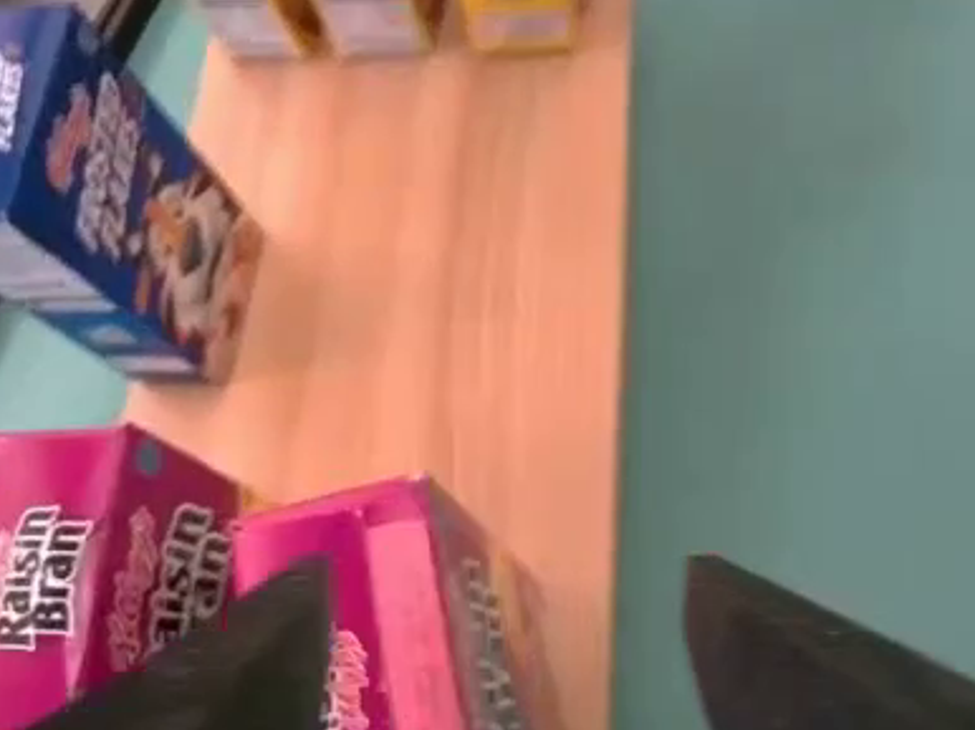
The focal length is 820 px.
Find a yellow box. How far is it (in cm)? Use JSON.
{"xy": [511, 23], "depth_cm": 31.7}
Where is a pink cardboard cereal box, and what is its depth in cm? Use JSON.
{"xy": [89, 536], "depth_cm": 17.1}
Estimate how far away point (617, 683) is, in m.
0.289
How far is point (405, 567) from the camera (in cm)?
15.0
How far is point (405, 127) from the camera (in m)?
0.338
